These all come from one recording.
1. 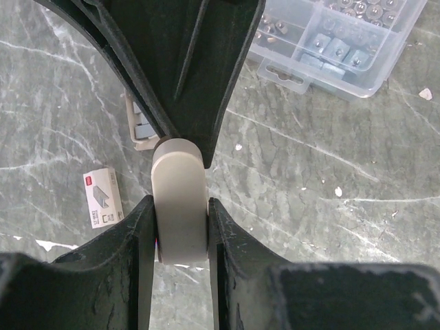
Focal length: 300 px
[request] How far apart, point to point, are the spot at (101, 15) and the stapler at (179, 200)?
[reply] Approximately 0.074 meters.
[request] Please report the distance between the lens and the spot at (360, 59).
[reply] Approximately 0.235 meters.
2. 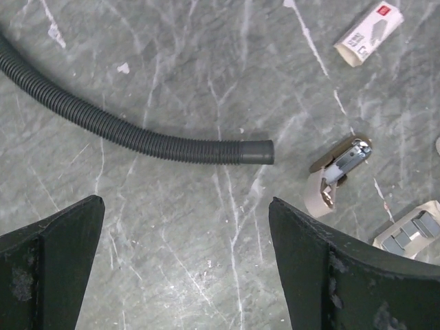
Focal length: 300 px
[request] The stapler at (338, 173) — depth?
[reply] Approximately 0.294 meters.
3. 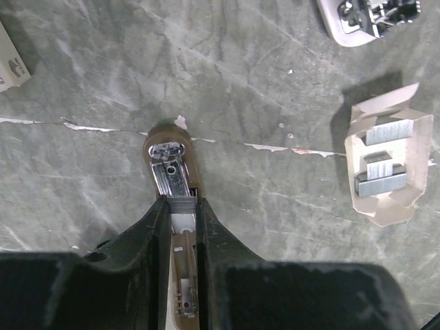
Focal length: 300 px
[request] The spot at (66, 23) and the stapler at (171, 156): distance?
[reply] Approximately 0.077 meters.
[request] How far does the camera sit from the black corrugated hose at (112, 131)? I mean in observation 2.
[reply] Approximately 0.281 meters.
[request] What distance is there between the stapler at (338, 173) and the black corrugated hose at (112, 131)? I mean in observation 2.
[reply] Approximately 0.221 meters.
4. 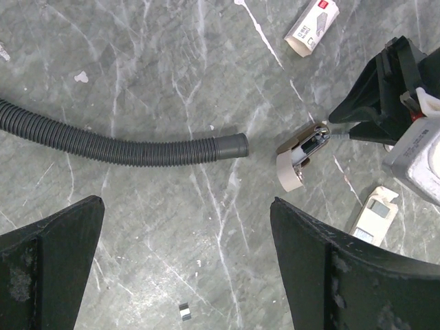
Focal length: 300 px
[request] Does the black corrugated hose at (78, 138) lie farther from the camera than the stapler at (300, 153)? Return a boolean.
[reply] False
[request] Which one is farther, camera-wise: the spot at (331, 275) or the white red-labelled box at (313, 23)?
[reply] The white red-labelled box at (313, 23).
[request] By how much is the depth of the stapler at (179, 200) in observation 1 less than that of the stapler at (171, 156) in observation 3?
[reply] 0.030 meters.
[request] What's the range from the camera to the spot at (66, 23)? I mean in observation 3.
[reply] Approximately 0.127 meters.
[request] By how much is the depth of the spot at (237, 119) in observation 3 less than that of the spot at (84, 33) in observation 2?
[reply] 0.134 meters.
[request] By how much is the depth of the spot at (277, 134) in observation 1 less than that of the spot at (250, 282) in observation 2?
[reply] 0.047 meters.
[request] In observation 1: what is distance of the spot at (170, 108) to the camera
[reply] Approximately 0.128 meters.
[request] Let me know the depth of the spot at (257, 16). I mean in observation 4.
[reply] Approximately 0.315 meters.
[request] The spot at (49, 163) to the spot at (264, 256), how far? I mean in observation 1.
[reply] Approximately 0.304 meters.
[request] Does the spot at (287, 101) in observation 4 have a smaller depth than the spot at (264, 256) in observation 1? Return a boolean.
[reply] False
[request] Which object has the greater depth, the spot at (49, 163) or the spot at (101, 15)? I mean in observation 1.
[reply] The spot at (49, 163).
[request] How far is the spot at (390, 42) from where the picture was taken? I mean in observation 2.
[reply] Approximately 0.308 meters.
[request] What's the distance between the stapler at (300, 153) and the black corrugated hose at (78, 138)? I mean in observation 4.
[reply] Approximately 0.218 meters.
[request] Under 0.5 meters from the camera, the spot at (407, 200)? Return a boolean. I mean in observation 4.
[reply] True
